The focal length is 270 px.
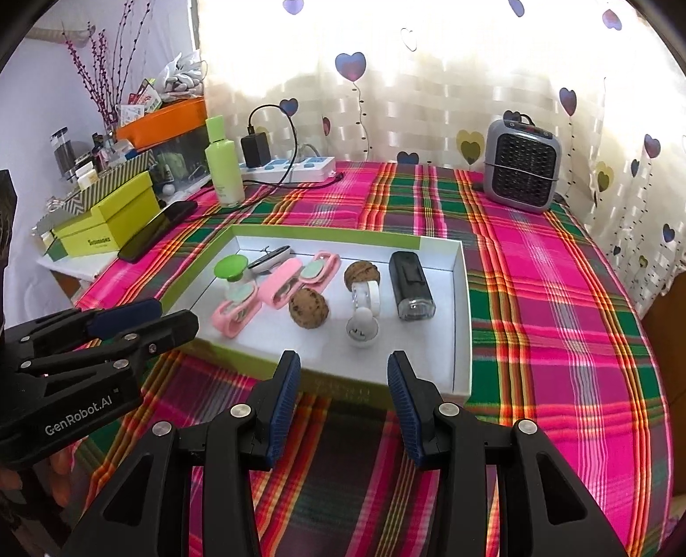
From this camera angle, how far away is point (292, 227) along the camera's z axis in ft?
0.856

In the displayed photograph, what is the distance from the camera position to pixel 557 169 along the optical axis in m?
0.273

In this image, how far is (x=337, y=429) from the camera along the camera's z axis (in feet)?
0.480

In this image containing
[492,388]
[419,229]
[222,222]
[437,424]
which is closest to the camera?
[437,424]

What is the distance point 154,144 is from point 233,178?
11.88 inches

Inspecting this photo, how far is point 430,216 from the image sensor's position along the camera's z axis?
328 millimetres

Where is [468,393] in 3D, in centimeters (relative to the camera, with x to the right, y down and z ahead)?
(6.5, 5.9, 12.1)

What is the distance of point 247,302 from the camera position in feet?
0.685

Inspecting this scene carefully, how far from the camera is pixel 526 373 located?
0.512ft

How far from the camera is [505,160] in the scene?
30.7cm

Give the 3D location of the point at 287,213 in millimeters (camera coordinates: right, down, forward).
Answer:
(-76, -90, 361)

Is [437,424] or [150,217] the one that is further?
[150,217]

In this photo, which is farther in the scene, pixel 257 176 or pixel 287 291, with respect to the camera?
pixel 257 176

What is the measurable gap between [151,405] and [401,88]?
0.598m

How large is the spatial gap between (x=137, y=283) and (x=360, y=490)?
1.114ft

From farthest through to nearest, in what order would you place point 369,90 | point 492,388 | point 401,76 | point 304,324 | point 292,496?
1. point 369,90
2. point 401,76
3. point 304,324
4. point 492,388
5. point 292,496

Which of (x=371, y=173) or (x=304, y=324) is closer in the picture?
(x=304, y=324)

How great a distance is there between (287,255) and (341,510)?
0.704 ft

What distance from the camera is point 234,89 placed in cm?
49.6

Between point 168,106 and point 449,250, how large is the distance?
0.601m

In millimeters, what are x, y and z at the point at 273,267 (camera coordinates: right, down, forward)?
(-66, -10, 251)

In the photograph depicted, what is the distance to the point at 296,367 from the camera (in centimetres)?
10.0

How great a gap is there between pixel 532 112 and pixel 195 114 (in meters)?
0.717
